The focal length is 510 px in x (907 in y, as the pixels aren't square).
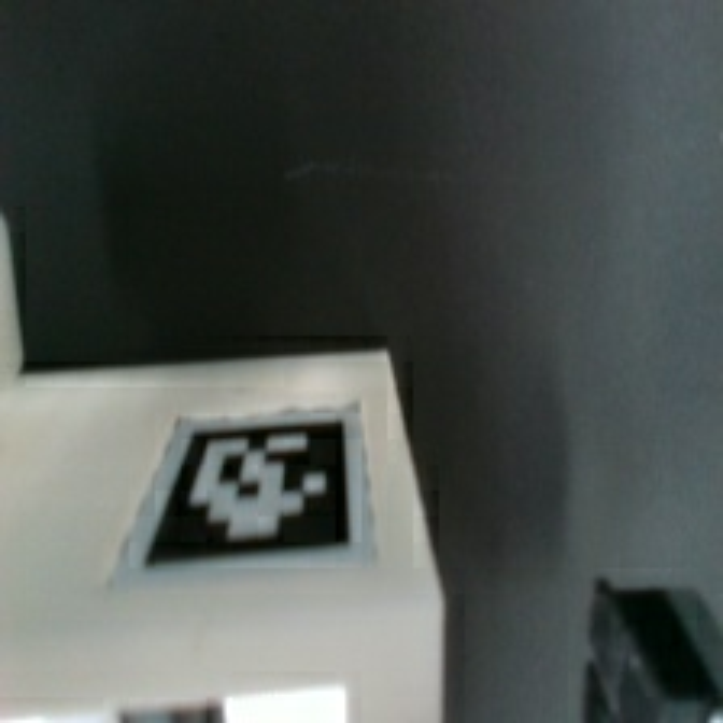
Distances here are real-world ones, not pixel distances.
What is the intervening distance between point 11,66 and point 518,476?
3.51 inches

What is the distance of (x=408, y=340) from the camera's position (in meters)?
0.09

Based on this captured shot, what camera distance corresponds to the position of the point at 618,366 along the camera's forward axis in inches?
3.53

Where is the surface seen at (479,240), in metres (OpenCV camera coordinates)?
(0.019, -0.011, 0.084)

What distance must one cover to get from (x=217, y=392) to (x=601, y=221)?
0.06 metres

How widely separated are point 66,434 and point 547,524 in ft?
0.26

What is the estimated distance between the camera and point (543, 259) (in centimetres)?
8.6

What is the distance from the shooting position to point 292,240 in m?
0.08

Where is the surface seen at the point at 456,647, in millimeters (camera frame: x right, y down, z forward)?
(17, 31, 97)

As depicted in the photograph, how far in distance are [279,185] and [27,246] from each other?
1.55 inches

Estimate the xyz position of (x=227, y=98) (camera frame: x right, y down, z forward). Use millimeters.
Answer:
(-21, -22, 78)

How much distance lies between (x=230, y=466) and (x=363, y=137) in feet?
0.12

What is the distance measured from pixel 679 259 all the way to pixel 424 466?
48 mm

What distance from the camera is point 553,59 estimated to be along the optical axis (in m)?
0.08

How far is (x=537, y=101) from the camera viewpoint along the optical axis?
0.08 m

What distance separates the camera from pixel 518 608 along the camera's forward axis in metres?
0.10

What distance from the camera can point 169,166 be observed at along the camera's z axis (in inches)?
3.11

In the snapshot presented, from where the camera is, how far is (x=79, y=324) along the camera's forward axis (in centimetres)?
8.2
